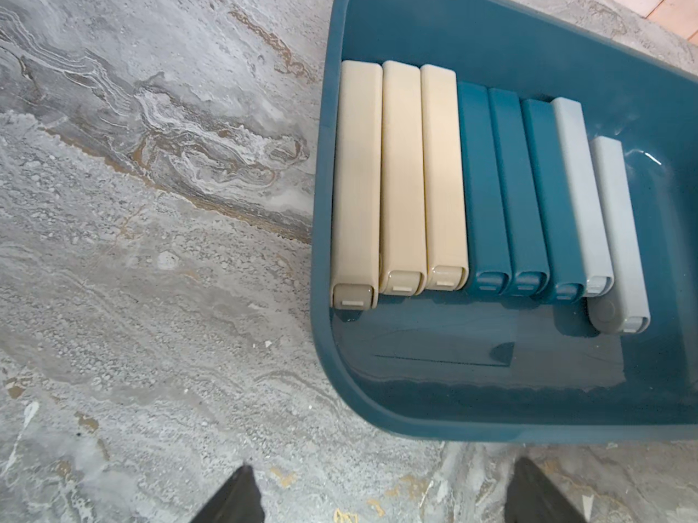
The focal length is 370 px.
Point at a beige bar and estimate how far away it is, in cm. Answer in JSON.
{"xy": [356, 176], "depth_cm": 20.7}
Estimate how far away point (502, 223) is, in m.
0.234
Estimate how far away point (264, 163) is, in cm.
23.3
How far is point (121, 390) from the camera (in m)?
0.181
